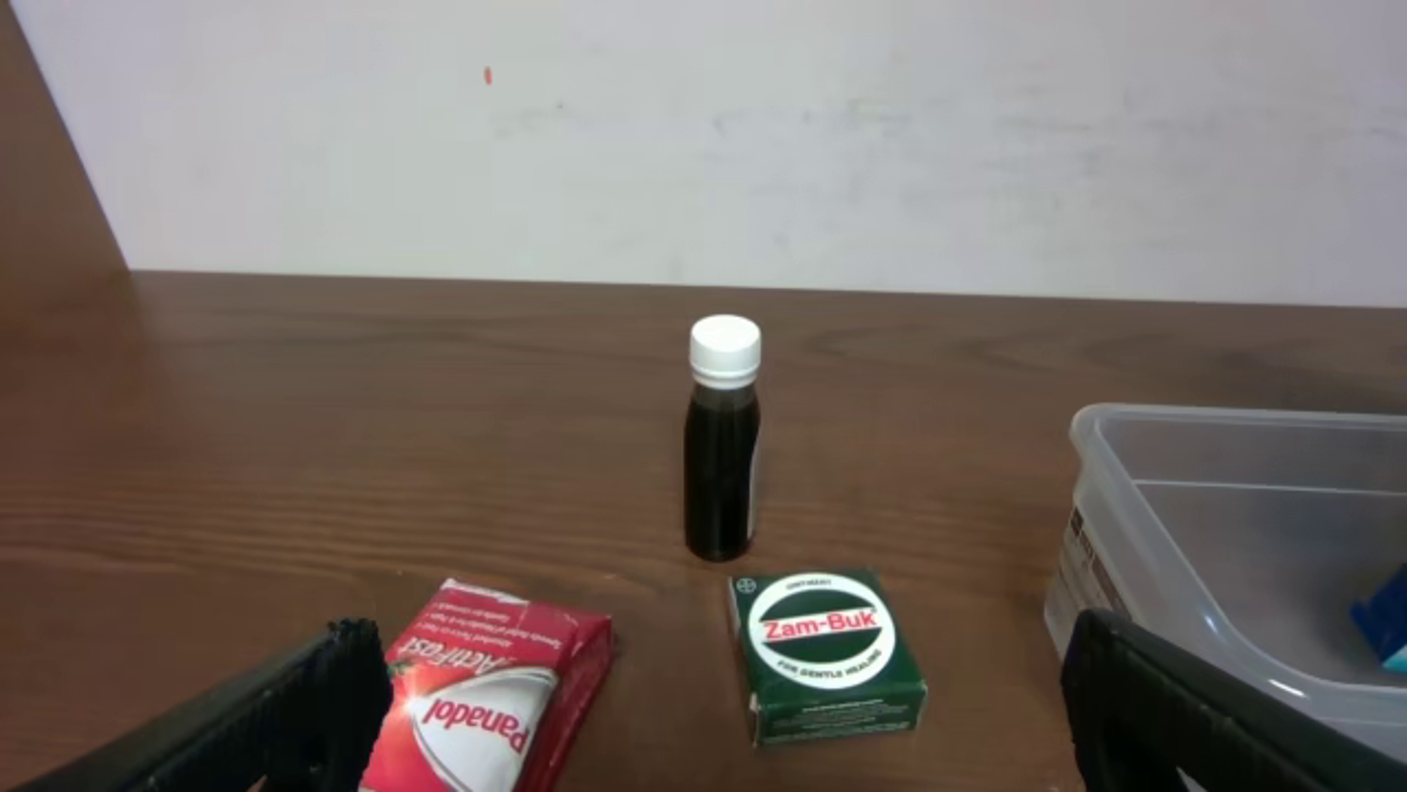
Determine whether the green Zam-Buk box at 825,647 is narrower than 100 mm.
A. No B. Yes
B

Which sits in front relative to the camera, the white cap or the red Panadol box at 489,694?
A. the red Panadol box B. the white cap
A

How far is the green Zam-Buk box at 825,647 from where the picture was taken?
A. 433 mm B. 269 mm
B

